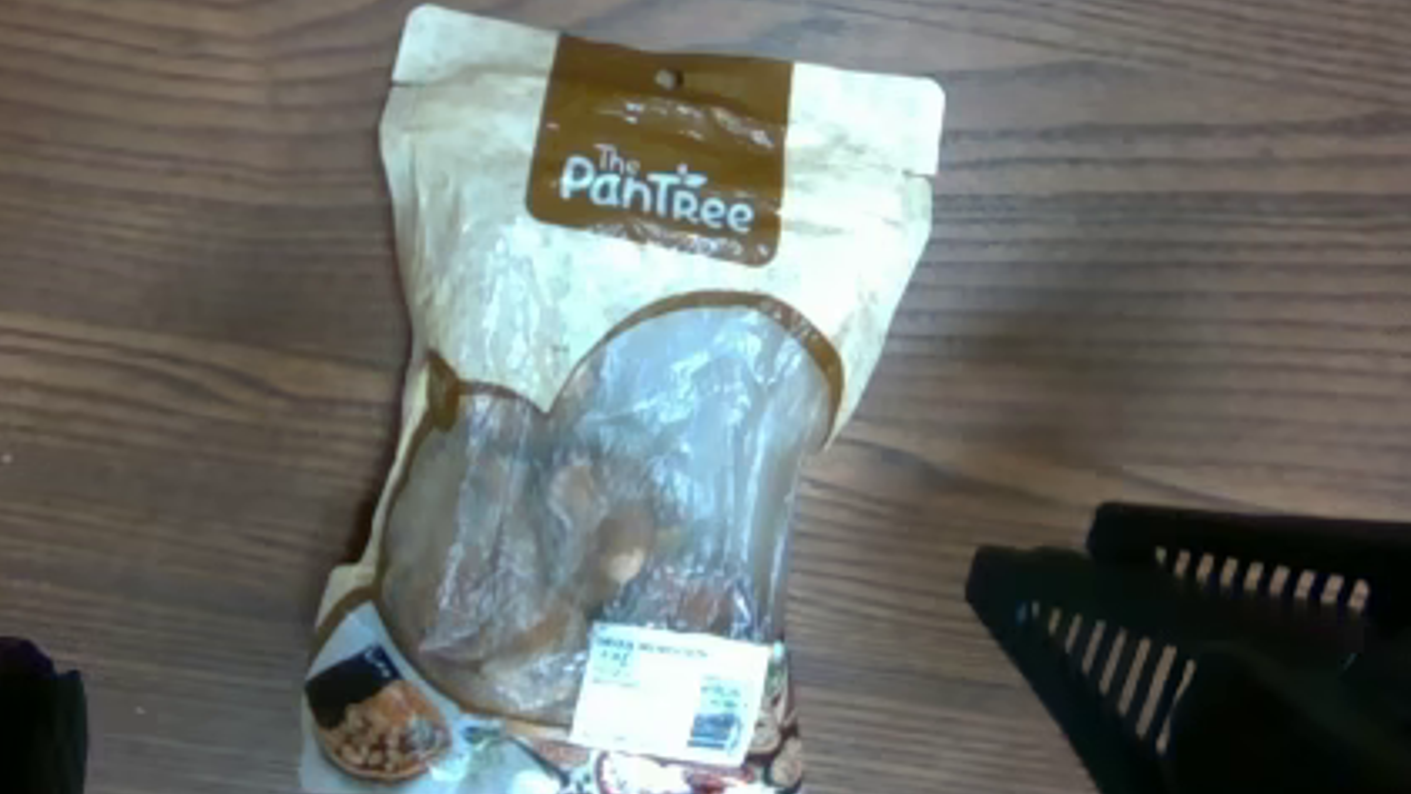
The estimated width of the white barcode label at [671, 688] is 4.7 centimeters.
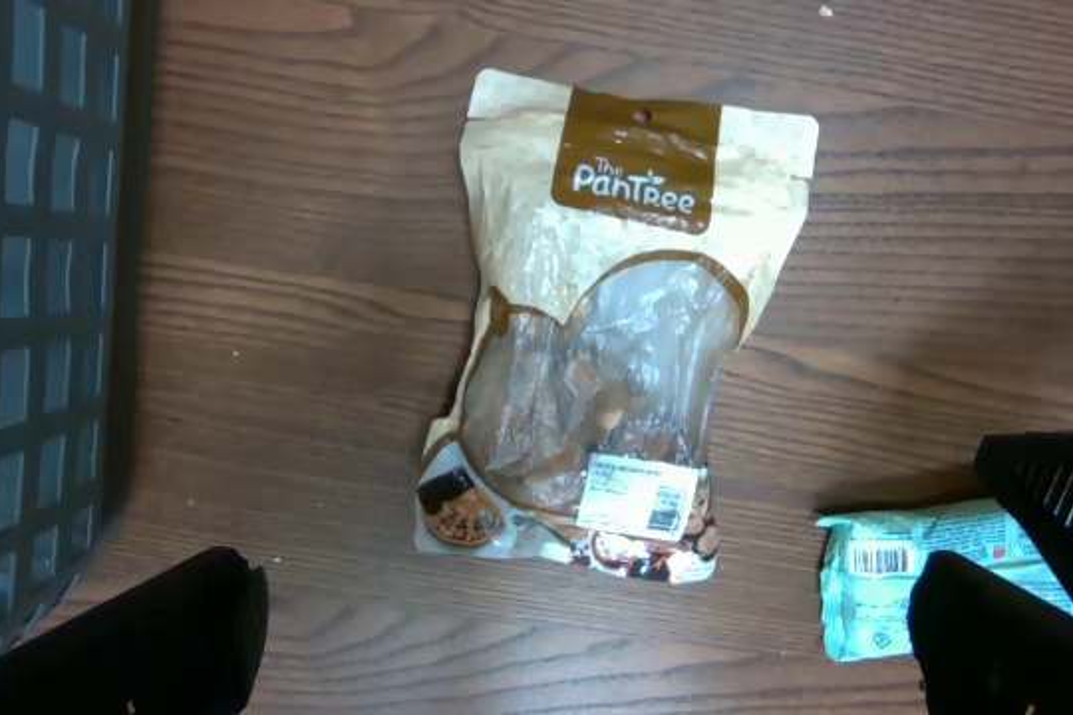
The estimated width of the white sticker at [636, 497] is 4.9 centimeters.
